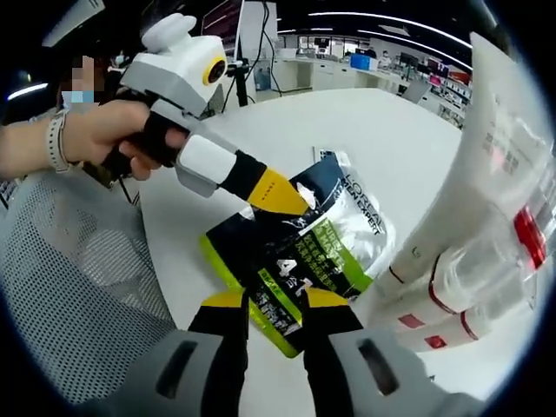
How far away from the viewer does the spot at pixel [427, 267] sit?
approx. 7 cm

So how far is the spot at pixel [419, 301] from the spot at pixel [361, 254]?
approx. 7 cm

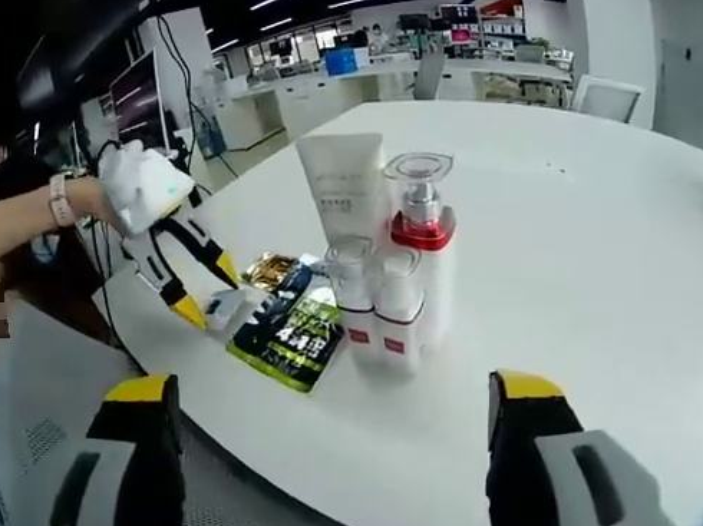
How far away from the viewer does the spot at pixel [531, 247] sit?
approx. 32 cm

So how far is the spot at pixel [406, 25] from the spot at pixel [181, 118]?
approx. 400 cm

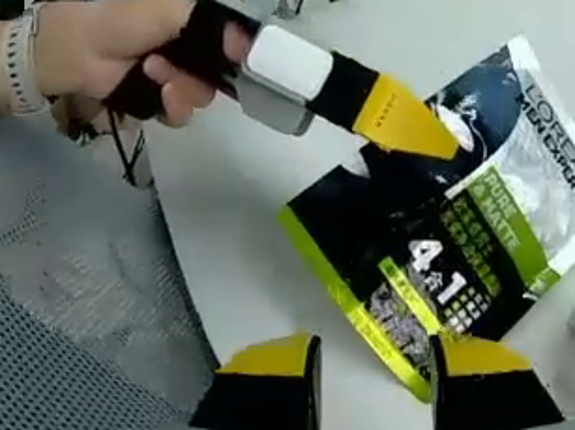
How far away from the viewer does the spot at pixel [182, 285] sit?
approx. 27 cm

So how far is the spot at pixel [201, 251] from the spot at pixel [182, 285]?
approx. 3 cm

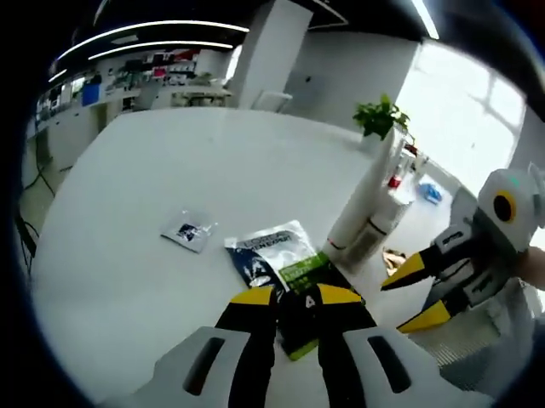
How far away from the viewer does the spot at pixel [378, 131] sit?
approx. 82 cm

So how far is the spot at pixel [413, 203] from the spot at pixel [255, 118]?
approx. 78 cm

